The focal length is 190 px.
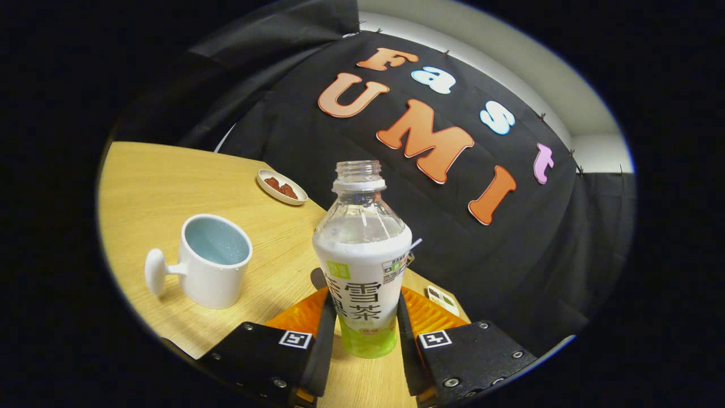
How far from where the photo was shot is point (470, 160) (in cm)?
66.3

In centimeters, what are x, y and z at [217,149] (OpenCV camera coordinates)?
(-83.6, -39.2, 72.1)

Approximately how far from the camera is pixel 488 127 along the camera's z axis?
64.5 centimetres

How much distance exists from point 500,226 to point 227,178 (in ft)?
3.468

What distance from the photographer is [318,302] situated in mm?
115

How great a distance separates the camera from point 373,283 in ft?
0.304

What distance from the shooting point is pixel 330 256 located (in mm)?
88

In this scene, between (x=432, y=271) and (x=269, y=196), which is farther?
(x=432, y=271)

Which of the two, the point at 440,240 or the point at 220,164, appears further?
the point at 440,240

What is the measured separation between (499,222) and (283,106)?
3.975 ft

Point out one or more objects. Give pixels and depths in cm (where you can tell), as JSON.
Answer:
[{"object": "wooden table", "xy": [153, 181]}, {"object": "small white dish", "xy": [281, 186], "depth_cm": 58.9}, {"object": "white cup", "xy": [212, 260]}, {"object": "orange coaster", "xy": [430, 314], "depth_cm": 9.6}, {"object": "uncapped clear bottle", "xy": [362, 266]}]

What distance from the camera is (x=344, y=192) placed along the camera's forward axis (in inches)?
3.76

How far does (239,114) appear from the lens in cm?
67.8

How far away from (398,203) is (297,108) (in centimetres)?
70.4

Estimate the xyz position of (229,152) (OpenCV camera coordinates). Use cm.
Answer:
(-74.8, -36.5, 75.4)

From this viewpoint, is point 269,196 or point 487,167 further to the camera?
point 487,167

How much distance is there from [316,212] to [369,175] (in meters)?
0.536

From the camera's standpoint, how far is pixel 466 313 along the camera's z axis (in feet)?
2.440
